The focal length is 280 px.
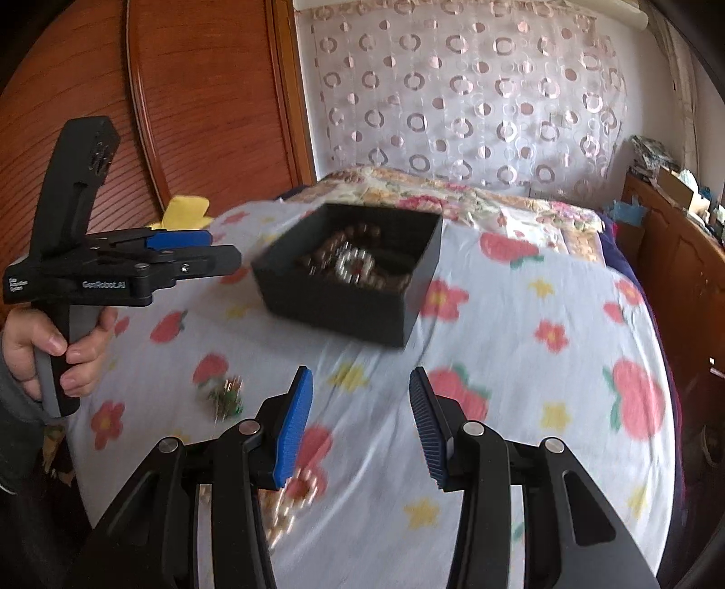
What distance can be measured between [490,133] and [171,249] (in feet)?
6.569

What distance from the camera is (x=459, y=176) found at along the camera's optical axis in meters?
1.778

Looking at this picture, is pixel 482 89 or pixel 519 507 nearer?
pixel 519 507

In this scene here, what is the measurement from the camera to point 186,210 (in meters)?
0.594

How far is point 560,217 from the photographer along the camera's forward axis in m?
0.897

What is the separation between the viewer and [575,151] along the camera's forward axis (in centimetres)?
122.5

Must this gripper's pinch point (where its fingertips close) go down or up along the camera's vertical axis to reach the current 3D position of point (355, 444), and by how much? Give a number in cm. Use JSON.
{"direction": "down", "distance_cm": 4.6}

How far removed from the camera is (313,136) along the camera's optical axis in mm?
2002

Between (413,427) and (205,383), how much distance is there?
0.521ft

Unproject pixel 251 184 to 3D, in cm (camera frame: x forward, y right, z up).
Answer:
(104.3, -46.9, 51.5)

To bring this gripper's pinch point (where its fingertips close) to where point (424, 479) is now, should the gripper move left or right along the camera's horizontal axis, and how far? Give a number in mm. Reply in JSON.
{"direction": "right", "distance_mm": 34}

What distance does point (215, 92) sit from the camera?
69.8 cm

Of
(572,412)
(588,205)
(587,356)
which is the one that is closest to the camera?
(572,412)

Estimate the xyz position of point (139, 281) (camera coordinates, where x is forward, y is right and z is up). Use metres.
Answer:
(0.097, -0.101, 0.011)

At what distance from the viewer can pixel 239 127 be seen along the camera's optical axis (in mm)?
876

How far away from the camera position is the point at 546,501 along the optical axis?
4.5 centimetres

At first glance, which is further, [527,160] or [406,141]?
[406,141]

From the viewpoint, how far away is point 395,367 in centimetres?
19.1

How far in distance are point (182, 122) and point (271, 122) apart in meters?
0.473

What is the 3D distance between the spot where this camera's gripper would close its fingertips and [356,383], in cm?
5.8

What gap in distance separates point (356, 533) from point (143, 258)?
0.180m

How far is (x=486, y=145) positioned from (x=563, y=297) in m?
1.826

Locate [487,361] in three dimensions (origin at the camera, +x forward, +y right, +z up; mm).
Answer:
(185, 91, -41)

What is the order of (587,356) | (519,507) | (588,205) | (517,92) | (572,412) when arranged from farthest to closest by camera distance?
(588,205)
(517,92)
(587,356)
(572,412)
(519,507)

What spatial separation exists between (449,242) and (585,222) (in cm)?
101.2

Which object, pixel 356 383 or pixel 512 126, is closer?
pixel 356 383

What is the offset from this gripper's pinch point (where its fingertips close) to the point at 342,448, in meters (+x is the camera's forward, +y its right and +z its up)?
(0.020, -0.013, -0.048)
